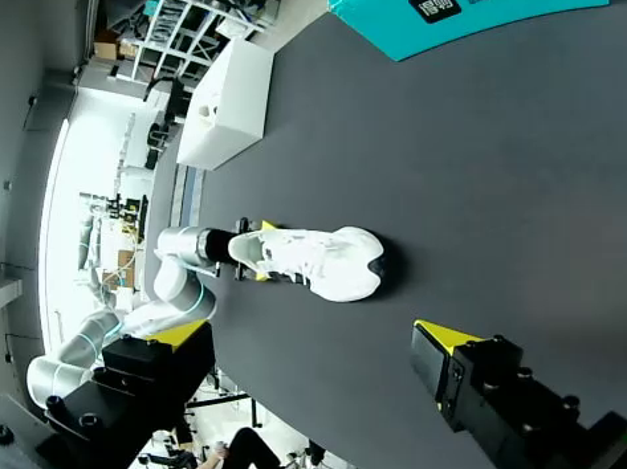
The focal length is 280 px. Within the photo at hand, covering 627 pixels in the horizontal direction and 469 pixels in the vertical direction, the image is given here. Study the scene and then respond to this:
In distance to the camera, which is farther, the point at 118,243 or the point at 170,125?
the point at 118,243

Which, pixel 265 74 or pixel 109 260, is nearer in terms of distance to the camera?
pixel 265 74

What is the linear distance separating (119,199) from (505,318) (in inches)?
77.83

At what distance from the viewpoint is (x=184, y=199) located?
52.40 inches

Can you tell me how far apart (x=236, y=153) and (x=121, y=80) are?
4986mm

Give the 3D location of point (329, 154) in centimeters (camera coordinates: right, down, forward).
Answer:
(2.9, -14.5, 49.0)

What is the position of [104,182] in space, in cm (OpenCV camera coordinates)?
(-354.1, -84.8, 367.0)

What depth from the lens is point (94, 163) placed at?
11.626 ft

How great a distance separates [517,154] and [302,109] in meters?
0.455

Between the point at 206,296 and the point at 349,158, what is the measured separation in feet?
1.640

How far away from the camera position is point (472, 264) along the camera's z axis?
0.285m

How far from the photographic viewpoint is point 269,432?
6.181 ft

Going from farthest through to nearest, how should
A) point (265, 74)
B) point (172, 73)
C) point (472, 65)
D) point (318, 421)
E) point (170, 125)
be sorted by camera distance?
point (172, 73) → point (170, 125) → point (265, 74) → point (318, 421) → point (472, 65)

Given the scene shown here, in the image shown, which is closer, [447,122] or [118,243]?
[447,122]

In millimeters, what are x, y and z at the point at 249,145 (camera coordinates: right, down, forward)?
(-179, -250, 737)

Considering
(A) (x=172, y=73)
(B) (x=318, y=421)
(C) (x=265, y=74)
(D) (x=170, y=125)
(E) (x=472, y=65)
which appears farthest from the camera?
(A) (x=172, y=73)

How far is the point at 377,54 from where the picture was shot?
417 mm

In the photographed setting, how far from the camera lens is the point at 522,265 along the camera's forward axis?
0.237 meters

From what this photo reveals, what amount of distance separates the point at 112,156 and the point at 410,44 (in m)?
5.057

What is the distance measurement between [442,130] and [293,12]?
304.1cm

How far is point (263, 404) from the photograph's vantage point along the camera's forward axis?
586 mm

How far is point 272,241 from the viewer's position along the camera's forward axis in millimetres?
432

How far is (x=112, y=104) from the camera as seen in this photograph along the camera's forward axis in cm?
362.4
